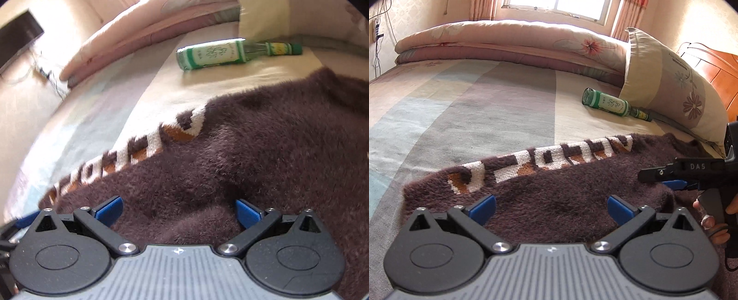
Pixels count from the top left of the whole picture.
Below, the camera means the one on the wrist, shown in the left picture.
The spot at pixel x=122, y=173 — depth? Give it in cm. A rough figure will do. Depth: 19 centimeters.
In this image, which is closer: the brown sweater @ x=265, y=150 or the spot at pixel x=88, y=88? The brown sweater @ x=265, y=150 is the nearer one.
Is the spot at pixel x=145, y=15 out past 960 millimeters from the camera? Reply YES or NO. NO.
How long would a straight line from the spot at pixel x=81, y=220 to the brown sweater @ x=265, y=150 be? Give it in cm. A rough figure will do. 13 centimeters or so.
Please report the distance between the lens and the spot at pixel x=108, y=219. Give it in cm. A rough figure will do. Maybe 10 centimeters.
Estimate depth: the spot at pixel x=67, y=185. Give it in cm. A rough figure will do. Roughly 23 centimeters from the viewpoint.
